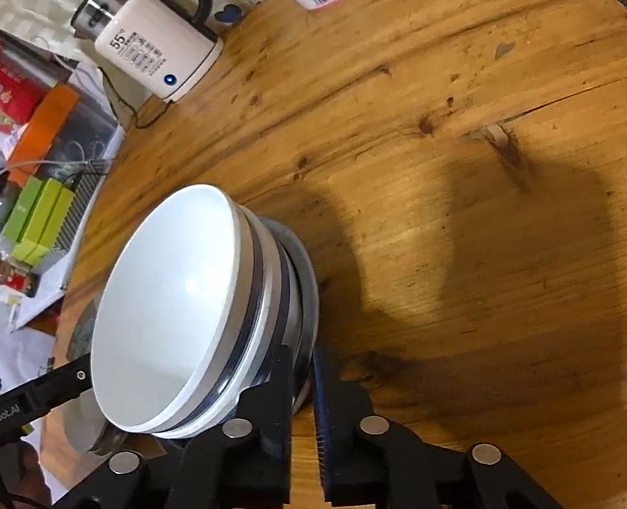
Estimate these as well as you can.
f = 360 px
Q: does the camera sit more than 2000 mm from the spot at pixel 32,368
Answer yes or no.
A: No.
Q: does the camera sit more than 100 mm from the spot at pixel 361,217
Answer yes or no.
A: Yes.
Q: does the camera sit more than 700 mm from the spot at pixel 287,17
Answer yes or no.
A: No.
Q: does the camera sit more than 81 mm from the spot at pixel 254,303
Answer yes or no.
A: Yes.
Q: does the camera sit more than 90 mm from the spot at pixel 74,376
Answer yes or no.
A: Yes.
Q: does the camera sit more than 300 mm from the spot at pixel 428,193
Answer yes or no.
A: No.
